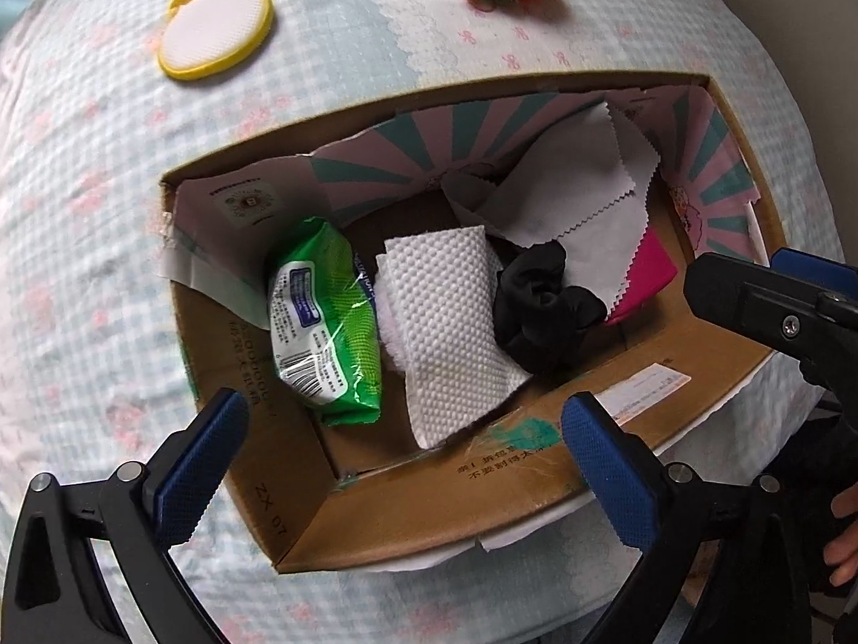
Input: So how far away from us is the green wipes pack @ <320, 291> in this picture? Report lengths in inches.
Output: 6.9 inches
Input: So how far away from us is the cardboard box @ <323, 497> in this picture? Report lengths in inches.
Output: 6.7 inches
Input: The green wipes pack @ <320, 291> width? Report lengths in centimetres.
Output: 5.0 centimetres
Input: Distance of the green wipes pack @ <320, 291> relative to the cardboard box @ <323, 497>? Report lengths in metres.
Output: 0.108 metres
